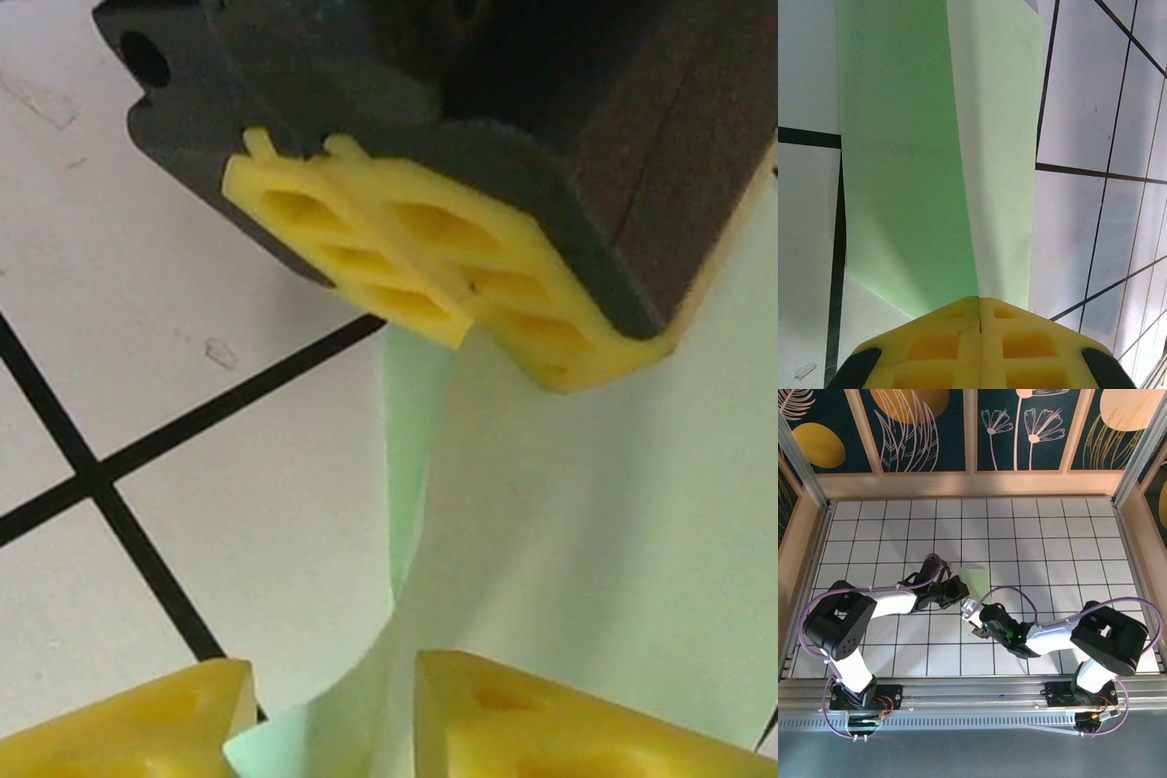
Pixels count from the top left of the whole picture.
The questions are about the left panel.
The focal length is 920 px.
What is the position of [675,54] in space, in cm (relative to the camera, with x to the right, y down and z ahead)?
(2.4, -2.8, 7.7)

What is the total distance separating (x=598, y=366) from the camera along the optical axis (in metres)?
0.11

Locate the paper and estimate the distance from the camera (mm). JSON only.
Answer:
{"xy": [660, 496], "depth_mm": 182}

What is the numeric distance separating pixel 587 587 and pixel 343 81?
11.9cm

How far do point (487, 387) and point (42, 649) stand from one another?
3.58 inches

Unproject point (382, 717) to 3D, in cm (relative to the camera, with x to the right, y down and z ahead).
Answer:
(-0.1, 4.8, 13.6)

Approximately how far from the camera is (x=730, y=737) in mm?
166

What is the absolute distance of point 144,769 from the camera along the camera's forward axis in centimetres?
6.9

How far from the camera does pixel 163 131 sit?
3.62 inches

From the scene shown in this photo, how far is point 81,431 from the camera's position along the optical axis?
0.14 metres

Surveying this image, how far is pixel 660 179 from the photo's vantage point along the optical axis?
0.08 meters

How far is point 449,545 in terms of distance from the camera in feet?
0.51

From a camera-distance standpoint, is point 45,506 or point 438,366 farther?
point 438,366

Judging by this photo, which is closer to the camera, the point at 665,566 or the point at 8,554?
the point at 8,554

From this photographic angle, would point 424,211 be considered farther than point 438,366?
No

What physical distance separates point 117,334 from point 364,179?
0.08 m

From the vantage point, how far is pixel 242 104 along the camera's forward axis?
7.9 centimetres

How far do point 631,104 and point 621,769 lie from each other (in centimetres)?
5.1
